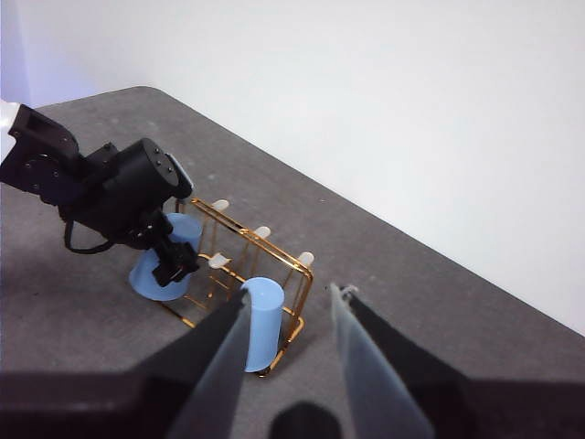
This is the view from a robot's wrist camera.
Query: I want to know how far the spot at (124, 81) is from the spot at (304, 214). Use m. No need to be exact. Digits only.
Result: 0.68
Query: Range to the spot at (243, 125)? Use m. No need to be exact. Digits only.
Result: 1.04
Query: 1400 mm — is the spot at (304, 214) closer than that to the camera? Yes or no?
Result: Yes
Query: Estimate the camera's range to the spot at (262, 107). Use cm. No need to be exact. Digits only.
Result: 98
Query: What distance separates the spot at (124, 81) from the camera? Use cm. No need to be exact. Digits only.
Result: 116
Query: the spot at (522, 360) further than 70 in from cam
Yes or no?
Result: No
